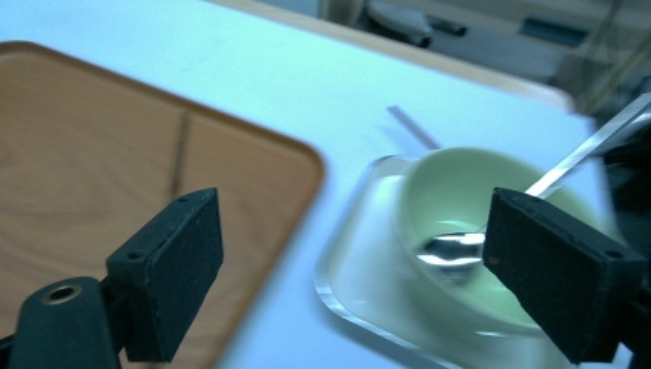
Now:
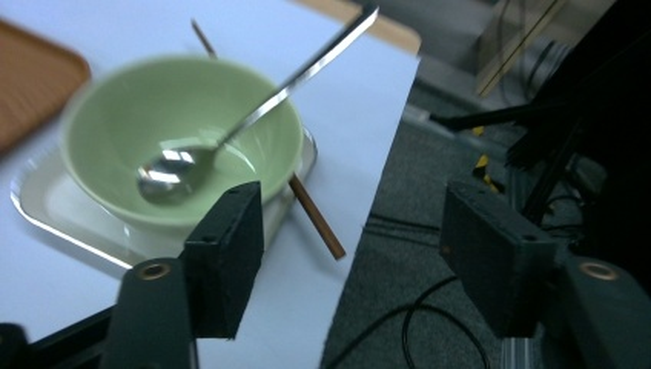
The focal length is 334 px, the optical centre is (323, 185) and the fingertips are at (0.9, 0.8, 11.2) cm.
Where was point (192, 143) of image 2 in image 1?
[459, 227]
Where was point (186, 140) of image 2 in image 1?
[453, 223]
